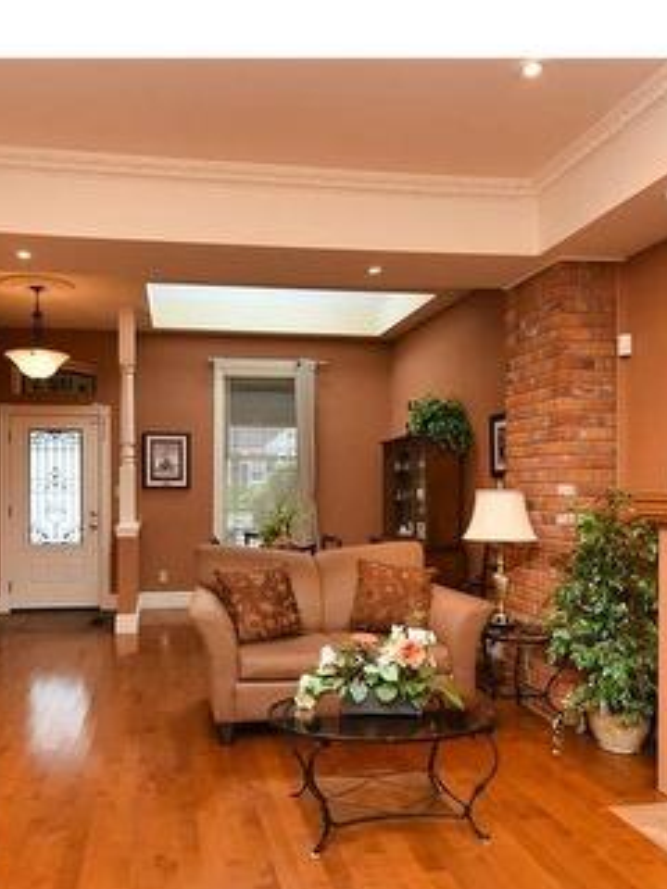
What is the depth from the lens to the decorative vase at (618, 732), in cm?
399.6
